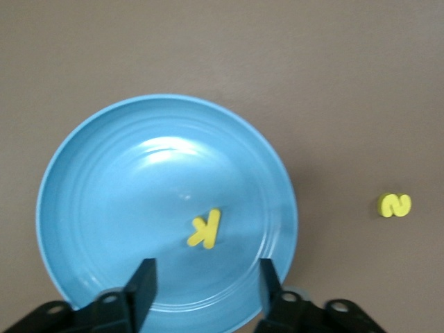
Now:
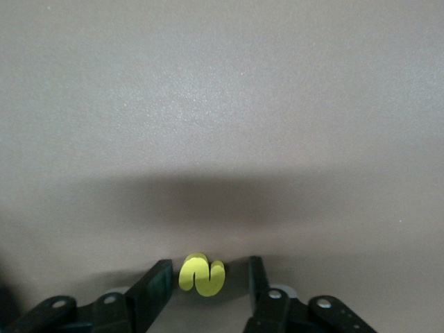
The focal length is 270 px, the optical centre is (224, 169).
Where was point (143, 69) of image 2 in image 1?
out of view
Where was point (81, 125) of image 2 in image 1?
[284, 32]
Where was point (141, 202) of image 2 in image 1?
[331, 75]
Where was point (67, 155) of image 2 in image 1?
[279, 53]
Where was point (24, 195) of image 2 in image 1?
[257, 86]
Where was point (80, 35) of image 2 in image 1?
out of view
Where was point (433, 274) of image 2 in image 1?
out of view
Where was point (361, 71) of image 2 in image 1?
out of view
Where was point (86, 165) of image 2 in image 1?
[292, 57]
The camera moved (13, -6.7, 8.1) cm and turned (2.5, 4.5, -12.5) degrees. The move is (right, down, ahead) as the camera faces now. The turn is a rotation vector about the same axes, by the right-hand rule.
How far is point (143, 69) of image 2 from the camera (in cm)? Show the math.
Match in image 1: out of view, so can't triangulate
Depth ≈ 14.4 cm
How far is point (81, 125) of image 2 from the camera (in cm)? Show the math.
Match in image 1: (284, 32)
Lens distortion: small
Without the rotation = (284, 32) rotated by (-2.5, -4.5, 12.5) degrees = (287, 62)
Disparity in x = 287 - 81 = 206 px
Pixels from centre = 287 - 224 = 63 px
Depth = (focal length * move right - pixels from centre * move ahead) / disparity = (270 * 13 - 63 * 8.1) / 206 = (3510 - 510.3) / 206 = 2999.7 / 206 = 14.6 cm
